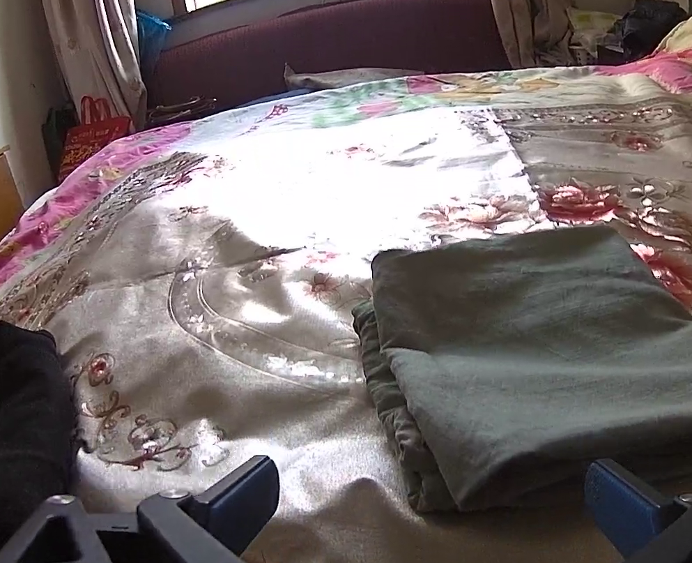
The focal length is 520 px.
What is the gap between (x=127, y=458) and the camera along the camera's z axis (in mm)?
302

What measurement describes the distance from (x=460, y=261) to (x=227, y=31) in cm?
227.7

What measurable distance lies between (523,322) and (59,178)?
247.4 centimetres

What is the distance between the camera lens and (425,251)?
0.332m

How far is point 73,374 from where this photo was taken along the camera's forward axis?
15.35 inches

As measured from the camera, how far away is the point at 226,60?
2182 mm

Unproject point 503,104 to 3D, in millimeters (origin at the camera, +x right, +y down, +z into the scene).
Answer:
(280, -336, 893)

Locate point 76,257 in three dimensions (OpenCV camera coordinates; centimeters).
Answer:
(-35.3, -4.0, 60.9)

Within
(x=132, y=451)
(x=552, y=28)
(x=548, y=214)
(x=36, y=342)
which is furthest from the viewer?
(x=552, y=28)

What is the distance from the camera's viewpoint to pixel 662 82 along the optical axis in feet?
2.937

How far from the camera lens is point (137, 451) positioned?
305 millimetres

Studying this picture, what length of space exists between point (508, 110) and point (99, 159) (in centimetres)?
100.6

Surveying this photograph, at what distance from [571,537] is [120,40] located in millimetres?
2567

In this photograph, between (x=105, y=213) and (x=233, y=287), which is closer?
(x=233, y=287)

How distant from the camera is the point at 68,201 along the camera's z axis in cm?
96.1

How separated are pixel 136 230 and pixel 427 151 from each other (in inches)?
15.85

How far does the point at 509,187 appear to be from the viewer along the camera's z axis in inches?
21.97

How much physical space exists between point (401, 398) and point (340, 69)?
214.2cm

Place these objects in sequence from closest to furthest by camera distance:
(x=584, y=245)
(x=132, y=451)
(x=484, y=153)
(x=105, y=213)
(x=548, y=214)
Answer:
(x=132, y=451) < (x=584, y=245) < (x=548, y=214) < (x=484, y=153) < (x=105, y=213)

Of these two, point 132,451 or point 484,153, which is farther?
point 484,153

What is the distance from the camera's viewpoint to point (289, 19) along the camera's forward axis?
2126mm

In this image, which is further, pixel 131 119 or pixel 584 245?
pixel 131 119

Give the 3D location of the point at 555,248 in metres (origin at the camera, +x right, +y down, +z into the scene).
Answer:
(0.146, -0.025, 0.343)
